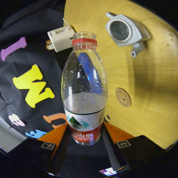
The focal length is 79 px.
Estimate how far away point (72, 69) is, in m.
0.084
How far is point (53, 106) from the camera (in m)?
0.662
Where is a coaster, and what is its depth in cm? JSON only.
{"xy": [123, 97], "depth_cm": 30.7}
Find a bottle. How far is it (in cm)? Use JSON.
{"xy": [84, 86], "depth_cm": 8.4}
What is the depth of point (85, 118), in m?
0.093
